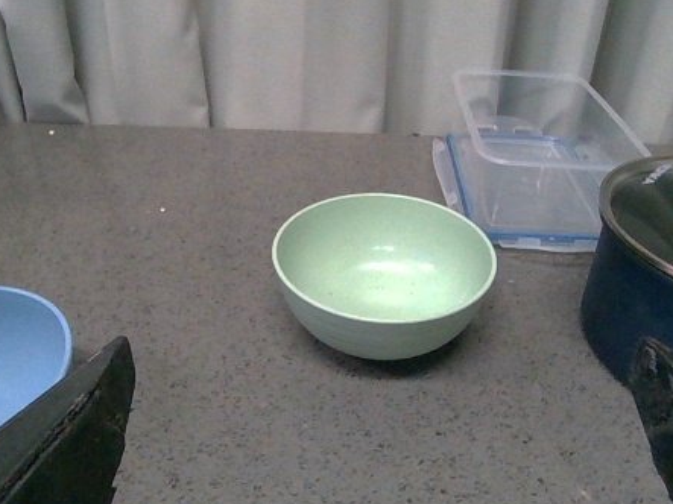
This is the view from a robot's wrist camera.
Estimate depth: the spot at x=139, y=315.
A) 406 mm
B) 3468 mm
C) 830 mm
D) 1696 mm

A

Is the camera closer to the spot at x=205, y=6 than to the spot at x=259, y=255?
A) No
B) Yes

A

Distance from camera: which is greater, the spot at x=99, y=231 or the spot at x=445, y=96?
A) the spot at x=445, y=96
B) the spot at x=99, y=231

A

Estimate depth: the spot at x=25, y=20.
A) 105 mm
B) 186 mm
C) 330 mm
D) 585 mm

D

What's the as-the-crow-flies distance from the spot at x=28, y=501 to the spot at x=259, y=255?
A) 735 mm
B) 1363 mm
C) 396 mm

C

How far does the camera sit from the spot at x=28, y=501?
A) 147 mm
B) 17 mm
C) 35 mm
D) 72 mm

D

